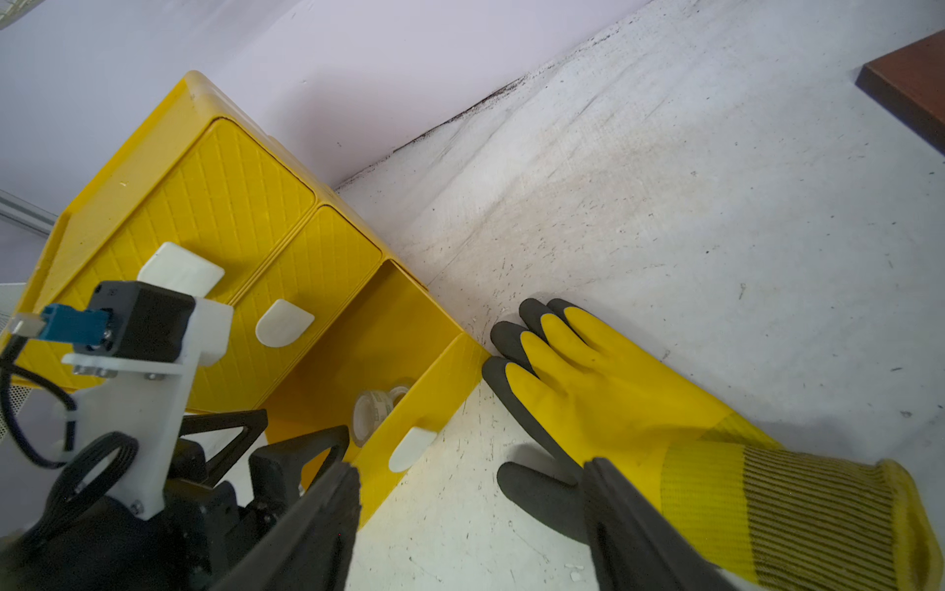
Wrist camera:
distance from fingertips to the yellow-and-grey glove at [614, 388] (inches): 6.3
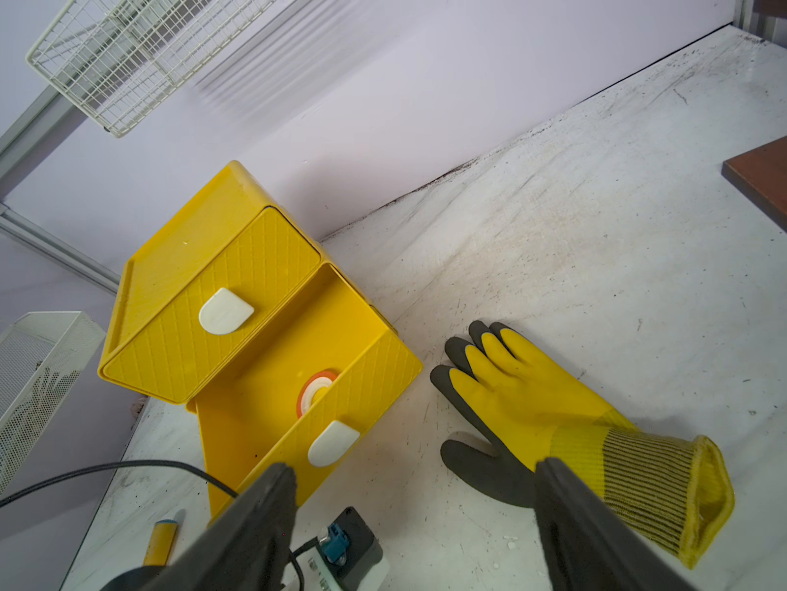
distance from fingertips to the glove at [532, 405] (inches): 8.6
